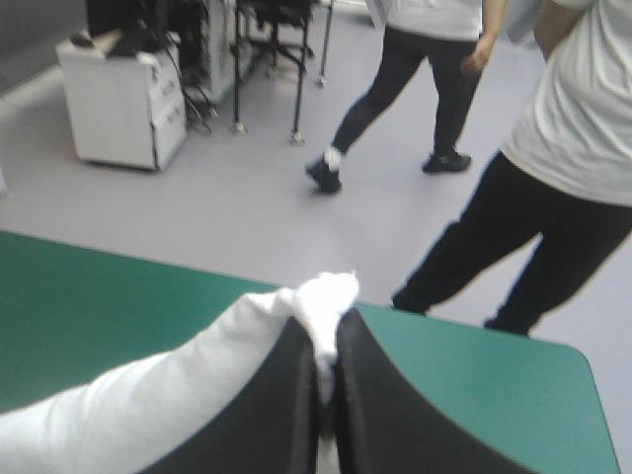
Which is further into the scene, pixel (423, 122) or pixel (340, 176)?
Pixel (423, 122)
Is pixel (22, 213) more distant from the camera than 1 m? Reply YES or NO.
YES
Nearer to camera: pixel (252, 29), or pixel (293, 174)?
Pixel (293, 174)
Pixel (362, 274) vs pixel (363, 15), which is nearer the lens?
Pixel (362, 274)
